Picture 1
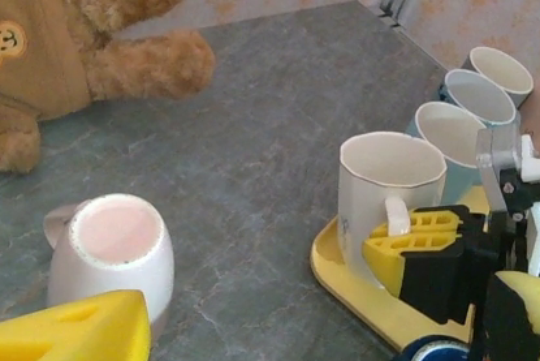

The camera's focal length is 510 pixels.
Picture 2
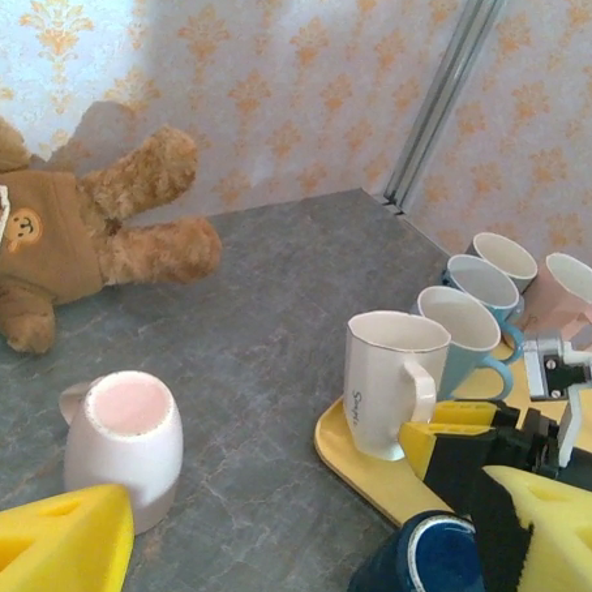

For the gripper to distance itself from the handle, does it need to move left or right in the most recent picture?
Left.
